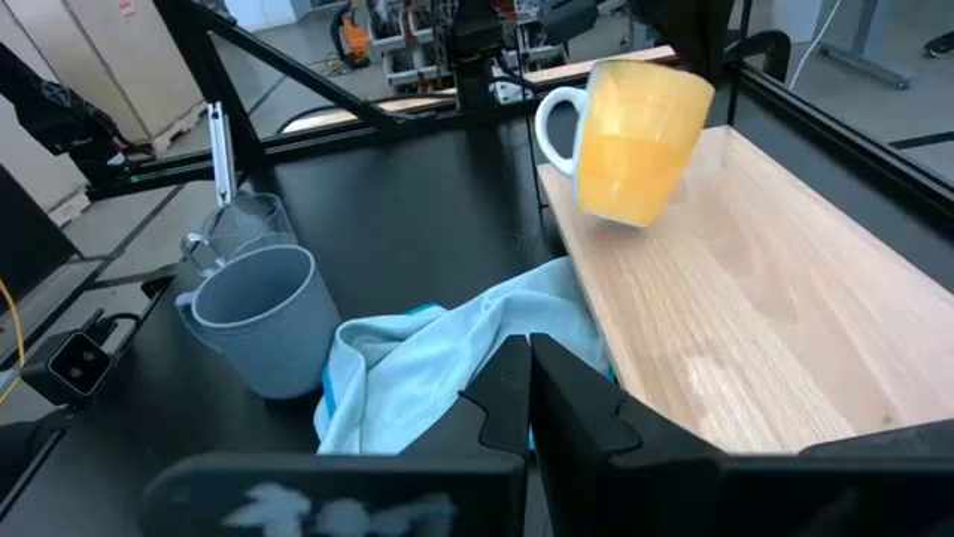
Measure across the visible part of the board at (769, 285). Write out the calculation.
Physical span ≈ 19.6 cm
Endpoints: (598, 323), (902, 257)
Span in pixels = √((902 - 598)² + (323 - 257)²) = 311 px
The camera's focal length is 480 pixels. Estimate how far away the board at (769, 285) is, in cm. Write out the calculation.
Distance from the camera = focal length · physical span / span in pixels = 480 · 19.6 / 311 = 30.3 cm
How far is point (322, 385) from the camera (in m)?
0.358
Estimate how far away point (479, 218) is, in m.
0.506
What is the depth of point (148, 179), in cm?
75.2
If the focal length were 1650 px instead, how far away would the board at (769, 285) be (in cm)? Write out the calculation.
Distance from the camera = focal length · physical span / span in pixels = 1650 · 19.6 / 311 = 104.0 cm
